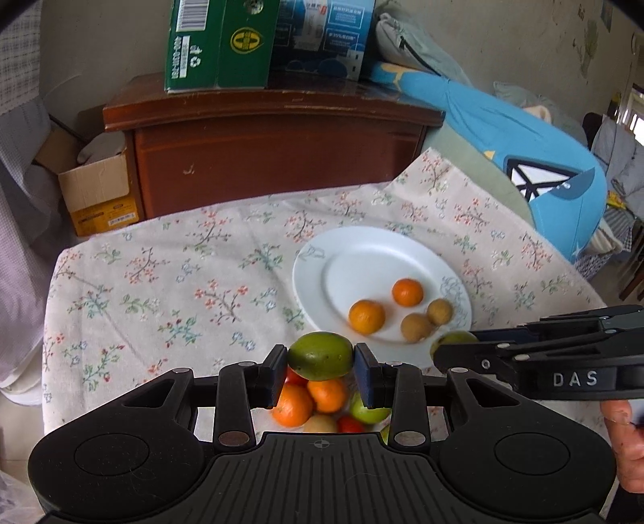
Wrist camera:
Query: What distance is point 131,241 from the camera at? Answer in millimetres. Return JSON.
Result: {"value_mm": 316}
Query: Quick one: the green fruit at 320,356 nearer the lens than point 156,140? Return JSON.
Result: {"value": true}
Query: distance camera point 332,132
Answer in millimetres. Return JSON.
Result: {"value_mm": 380}
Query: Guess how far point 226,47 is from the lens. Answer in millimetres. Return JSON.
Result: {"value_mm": 232}
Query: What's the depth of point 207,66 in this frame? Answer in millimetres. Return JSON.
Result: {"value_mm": 240}
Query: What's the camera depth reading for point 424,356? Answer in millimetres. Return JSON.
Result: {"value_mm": 265}
